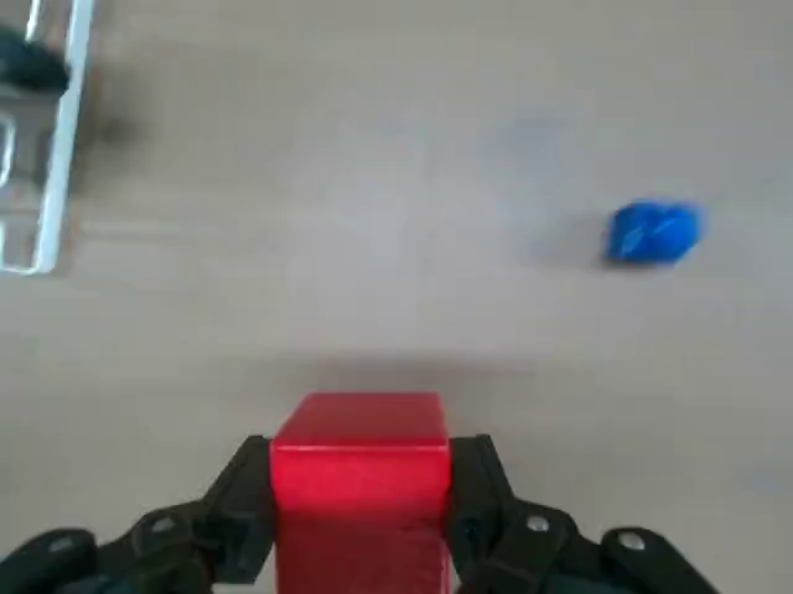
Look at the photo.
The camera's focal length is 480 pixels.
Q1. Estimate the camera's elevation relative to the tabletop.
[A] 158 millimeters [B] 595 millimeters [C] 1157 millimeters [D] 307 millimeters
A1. D

